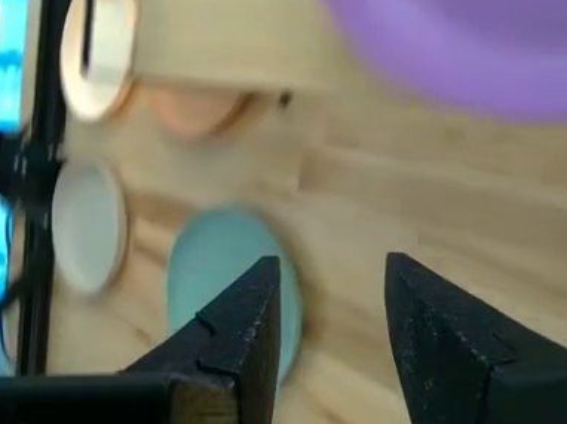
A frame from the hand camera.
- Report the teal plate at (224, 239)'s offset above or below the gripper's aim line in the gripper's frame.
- 6.3 inches down
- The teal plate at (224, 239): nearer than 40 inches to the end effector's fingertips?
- Yep
